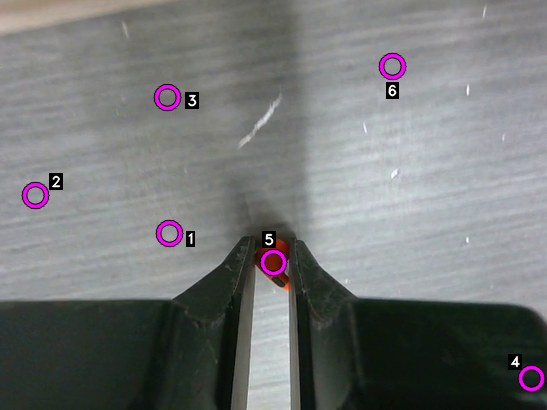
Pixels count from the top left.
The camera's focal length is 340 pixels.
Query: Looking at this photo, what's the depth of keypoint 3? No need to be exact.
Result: 122 millimeters
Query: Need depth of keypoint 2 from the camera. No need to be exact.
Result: 133 millimeters
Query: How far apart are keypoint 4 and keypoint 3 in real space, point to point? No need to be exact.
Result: 124 millimeters
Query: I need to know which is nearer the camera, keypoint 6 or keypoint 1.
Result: keypoint 6
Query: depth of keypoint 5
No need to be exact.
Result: 144 millimeters
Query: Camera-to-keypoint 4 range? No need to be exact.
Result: 30 millimeters
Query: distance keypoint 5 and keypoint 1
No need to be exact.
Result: 47 millimeters
